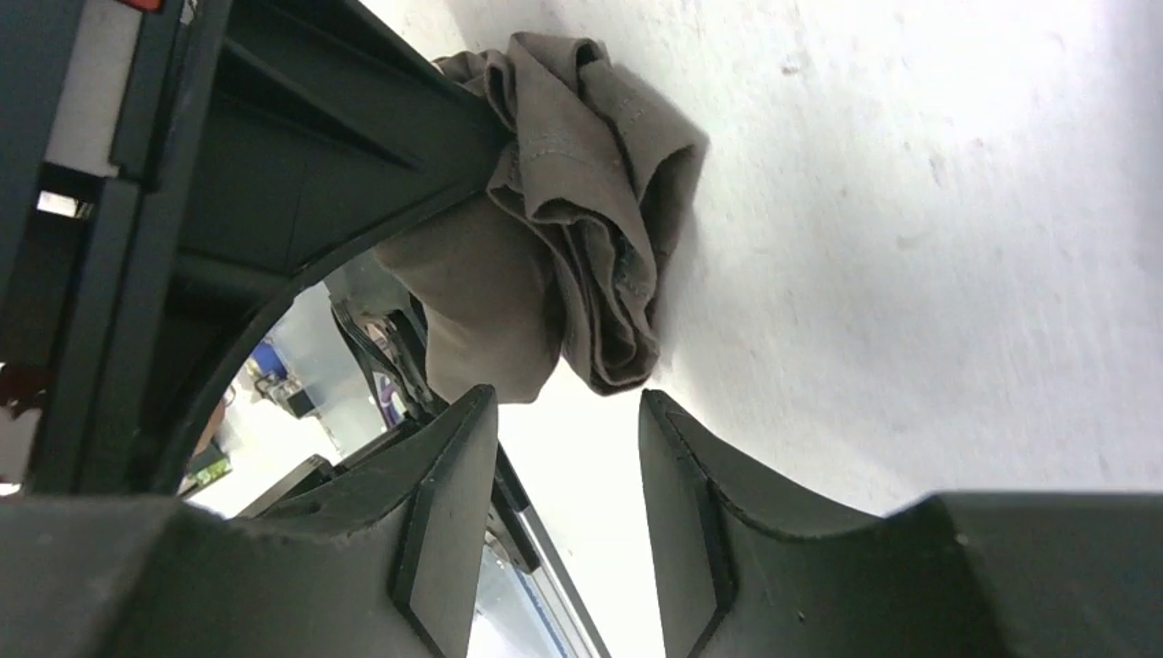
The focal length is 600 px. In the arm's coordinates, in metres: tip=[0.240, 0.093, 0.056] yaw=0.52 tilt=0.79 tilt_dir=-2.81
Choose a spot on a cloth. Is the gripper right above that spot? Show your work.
Cloth: pixel (527, 267)
Spot straight below the gripper: (658, 330)
Offset right in the image ≈ -0.033 m
Offset up in the image ≈ 0.015 m
Image right, in the arm's axes = (cos(yaw), sin(yaw)) = (cos(0.52), sin(0.52)) = (0.868, 0.497)
Image up, in the arm's axes = (-sin(yaw), cos(yaw)) = (-0.497, 0.868)
Move = offset right * image right + offset up * image up = -0.033 * (0.868, 0.497) + 0.015 * (-0.497, 0.868) = (-0.036, -0.003) m
New position = tip + move = (0.240, 0.093) + (-0.036, -0.003) = (0.204, 0.090) m
Distance to move = sqrt((-0.036)^2 + (-0.003)^2) = 0.036 m
Lined up (within 0.02 m)? 0.036 >= 0.02, so no
